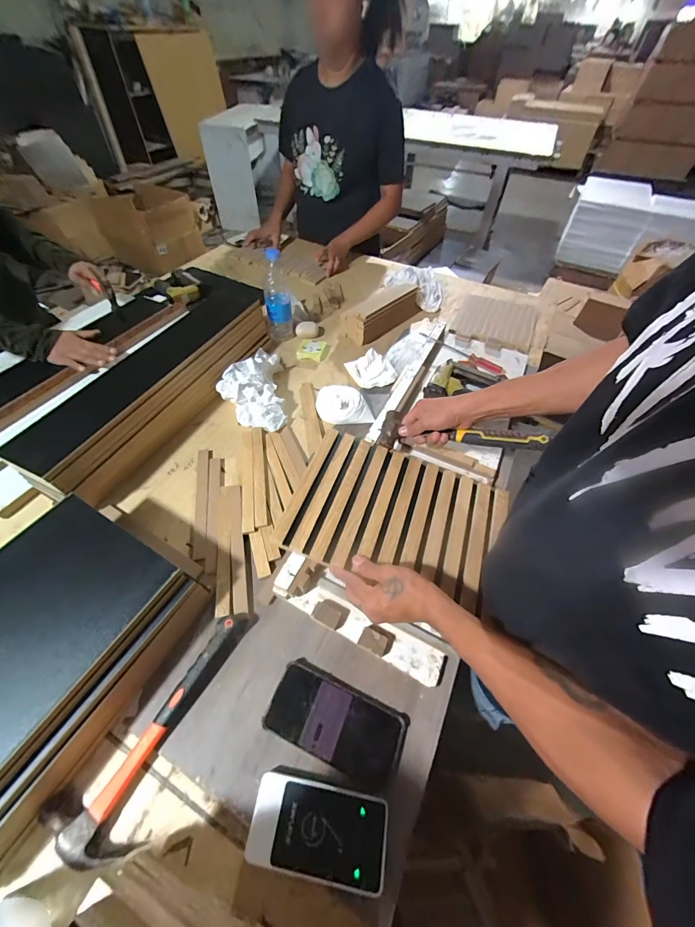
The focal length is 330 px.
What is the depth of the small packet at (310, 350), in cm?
85.9
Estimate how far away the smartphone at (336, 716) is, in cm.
40.5
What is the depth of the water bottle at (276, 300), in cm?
83.4
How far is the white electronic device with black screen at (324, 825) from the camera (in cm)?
35.3
